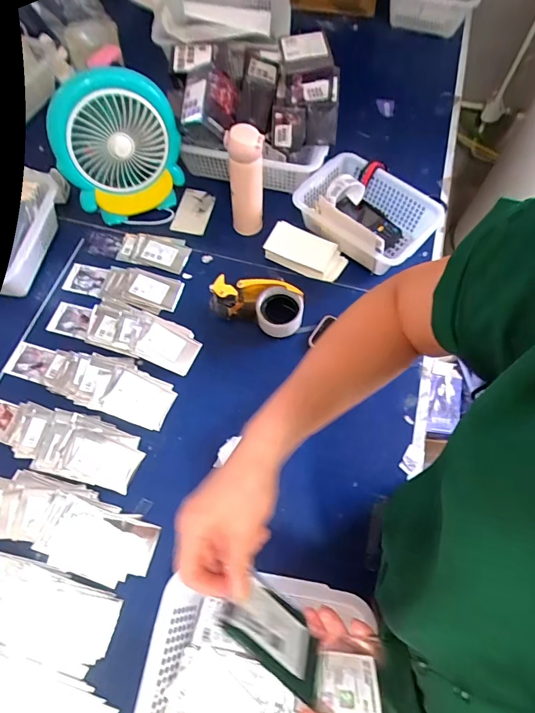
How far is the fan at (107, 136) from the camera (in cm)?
79.3
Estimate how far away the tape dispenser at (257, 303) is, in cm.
75.9
